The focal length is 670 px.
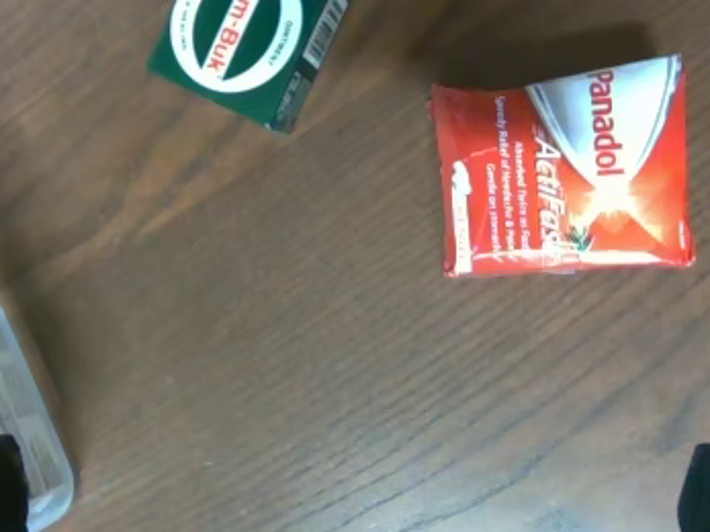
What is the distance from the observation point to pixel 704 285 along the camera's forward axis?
0.24 meters

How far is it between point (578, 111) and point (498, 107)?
0.086ft

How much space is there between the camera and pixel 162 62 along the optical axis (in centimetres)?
26.7

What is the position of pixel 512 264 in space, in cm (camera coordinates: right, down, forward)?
(5.4, -0.1, 22.9)

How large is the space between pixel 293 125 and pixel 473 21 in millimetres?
85

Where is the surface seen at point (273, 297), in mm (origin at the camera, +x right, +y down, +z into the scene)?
(-35, 13, 282)

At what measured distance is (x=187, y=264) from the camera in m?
0.29

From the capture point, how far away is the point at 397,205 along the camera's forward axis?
27.0cm

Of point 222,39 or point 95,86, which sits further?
point 95,86

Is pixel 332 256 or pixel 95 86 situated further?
pixel 95 86

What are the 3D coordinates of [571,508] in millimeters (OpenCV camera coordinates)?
(82, 92, 254)

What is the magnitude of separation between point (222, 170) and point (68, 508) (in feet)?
0.55

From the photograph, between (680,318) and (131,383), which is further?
(131,383)

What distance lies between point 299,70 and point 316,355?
0.12 metres

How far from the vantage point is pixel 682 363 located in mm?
245

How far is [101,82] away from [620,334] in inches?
9.79

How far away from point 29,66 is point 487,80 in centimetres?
21.4

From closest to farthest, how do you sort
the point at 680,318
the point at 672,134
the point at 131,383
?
the point at 672,134
the point at 680,318
the point at 131,383

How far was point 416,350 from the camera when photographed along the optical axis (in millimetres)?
268

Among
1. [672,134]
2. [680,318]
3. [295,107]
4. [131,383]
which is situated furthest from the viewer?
[131,383]

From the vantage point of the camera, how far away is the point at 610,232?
8.69 inches

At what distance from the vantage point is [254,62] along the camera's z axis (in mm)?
257

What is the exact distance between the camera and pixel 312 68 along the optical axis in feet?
0.89
